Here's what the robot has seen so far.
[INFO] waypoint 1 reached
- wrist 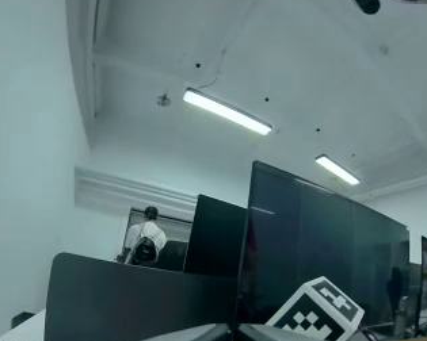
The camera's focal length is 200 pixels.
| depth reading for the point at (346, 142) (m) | 3.43 |
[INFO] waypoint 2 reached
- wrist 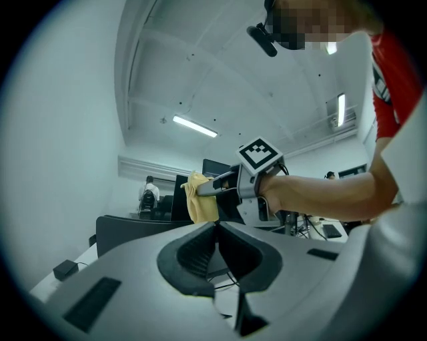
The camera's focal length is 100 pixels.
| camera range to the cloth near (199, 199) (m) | 0.23 |
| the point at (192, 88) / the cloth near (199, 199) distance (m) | 2.72 |
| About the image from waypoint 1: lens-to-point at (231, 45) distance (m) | 2.47 |
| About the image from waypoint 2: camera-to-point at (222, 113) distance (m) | 2.68 |
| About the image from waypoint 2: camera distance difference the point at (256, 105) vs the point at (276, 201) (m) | 2.20 |
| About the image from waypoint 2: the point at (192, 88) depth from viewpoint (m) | 1.97 |
